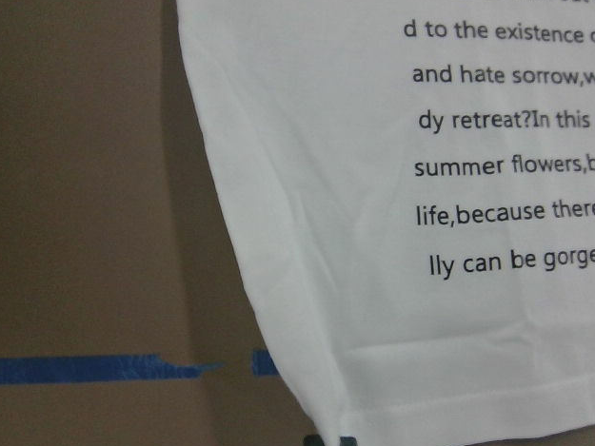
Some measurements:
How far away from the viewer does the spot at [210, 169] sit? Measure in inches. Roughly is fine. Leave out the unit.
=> 7
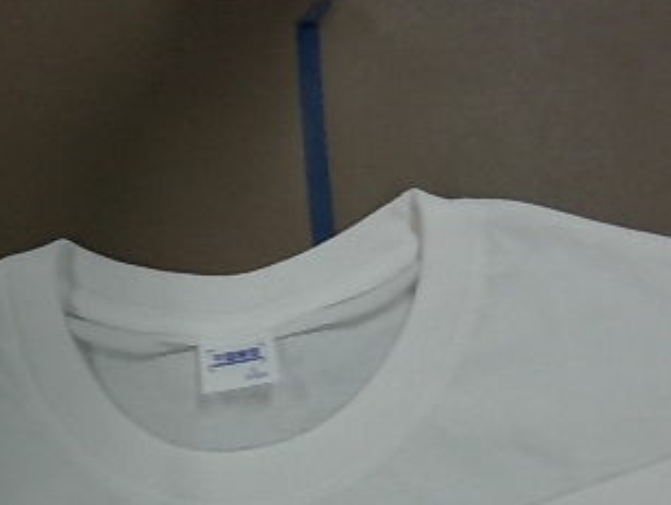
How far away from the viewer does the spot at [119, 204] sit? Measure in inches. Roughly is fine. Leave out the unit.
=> 17
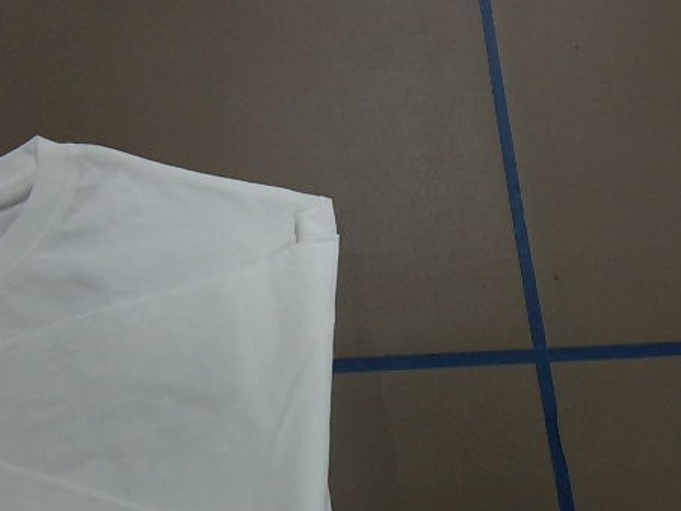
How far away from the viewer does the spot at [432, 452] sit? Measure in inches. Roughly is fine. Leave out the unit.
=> 17
